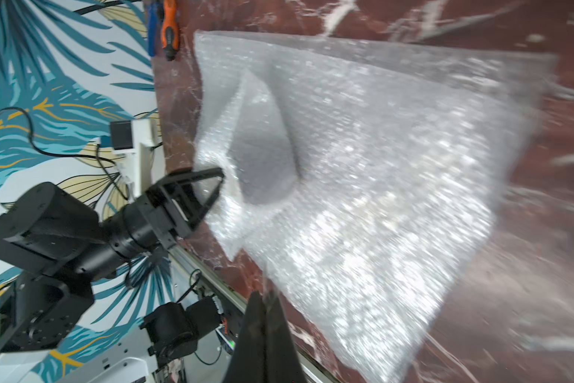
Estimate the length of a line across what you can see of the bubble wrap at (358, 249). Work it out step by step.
True size ≈ 33.2 cm
Endpoints: (349, 366), (375, 41)
Apparent size = √((375 − 349)² + (366 − 41)²) = 326 px
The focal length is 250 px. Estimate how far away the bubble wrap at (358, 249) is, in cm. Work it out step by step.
Depth = focal length × true size / apparent size = 250 × 33.2 / 326 = 25.5 cm
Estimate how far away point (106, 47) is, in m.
0.642
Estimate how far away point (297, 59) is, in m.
0.283
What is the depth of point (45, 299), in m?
0.262
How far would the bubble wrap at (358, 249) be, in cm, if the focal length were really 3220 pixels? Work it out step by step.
Depth = focal length × true size / apparent size = 3220 × 33.2 / 326 = 327.9 cm
